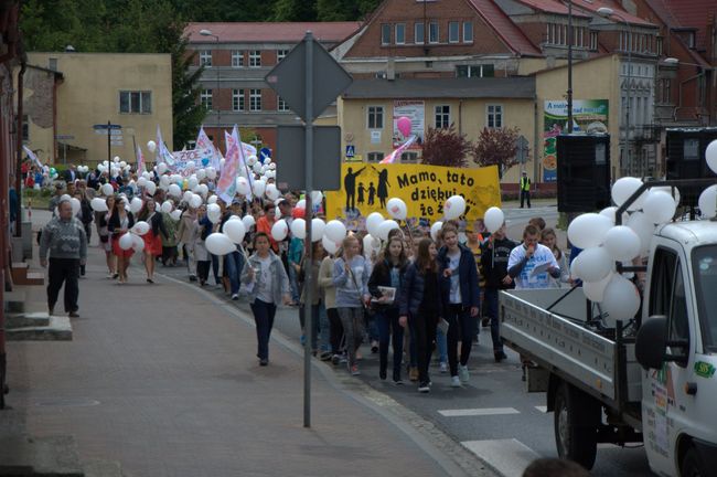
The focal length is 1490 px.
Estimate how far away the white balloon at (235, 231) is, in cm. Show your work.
Edges: (224, 222), (243, 240)
Physical size ≈ 32.3 cm
Size in the image = √((243 − 224)² + (240 − 222)²) = 26 px
Depth = focal length × physical size / size in the image = 1490 × 32.3 / 26 = 1851.0 cm
